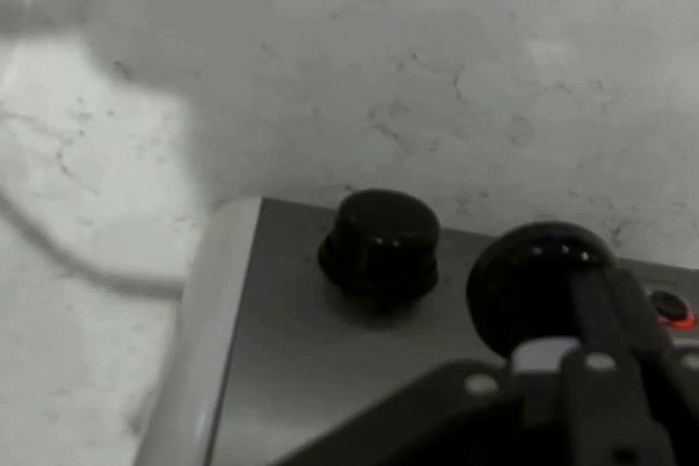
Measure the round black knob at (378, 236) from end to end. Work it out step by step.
Actual span ≈ 2.9 cm
Endpoints: (377, 304), (380, 190)
Apparent span = √((380 − 377)² + (304 − 190)²) = 114 px
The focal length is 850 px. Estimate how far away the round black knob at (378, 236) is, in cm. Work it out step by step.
Depth = focal length × actual span ÷ apparent span = 850 × 2.9 ÷ 114 = 21.6 cm
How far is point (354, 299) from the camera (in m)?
0.215
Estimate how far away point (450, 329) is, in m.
0.217
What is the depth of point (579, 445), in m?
0.100
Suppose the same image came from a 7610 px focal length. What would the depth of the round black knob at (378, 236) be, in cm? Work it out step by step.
Depth = focal length × actual span ÷ apparent span = 7610 × 2.9 ÷ 114 = 193.6 cm
